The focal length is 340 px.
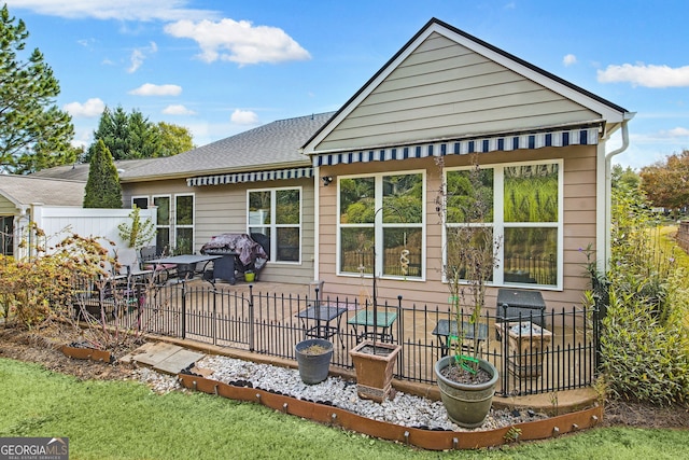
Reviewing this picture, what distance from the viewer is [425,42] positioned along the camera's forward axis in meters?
6.62

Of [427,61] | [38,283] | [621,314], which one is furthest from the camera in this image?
[427,61]

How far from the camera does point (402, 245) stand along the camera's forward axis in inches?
279

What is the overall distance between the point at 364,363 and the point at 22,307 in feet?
19.7

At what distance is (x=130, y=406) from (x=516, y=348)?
14.1 feet

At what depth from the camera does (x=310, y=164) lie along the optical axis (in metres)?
8.81

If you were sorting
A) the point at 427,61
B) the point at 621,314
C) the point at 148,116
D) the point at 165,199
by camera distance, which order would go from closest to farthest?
the point at 621,314 < the point at 427,61 < the point at 165,199 < the point at 148,116

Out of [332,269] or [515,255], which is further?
[332,269]

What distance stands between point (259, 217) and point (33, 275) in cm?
544

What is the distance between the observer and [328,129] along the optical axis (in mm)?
7492

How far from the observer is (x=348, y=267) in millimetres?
7598

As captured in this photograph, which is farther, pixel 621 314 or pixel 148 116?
pixel 148 116

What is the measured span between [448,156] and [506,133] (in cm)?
113

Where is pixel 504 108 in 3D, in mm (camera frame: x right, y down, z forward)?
(2770, -2108, 5973)

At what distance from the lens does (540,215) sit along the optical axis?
5926 millimetres

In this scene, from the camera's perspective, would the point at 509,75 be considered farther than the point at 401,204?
No

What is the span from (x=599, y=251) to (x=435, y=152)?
3045 millimetres

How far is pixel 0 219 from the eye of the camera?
11.4 m

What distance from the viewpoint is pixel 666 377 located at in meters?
3.47

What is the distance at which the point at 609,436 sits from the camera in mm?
3031

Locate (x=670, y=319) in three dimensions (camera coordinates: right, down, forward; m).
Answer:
(3.60, 0.99, 3.81)

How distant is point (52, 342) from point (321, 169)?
5671 mm

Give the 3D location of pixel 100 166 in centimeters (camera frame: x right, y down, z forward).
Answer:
(-820, -214, 1159)
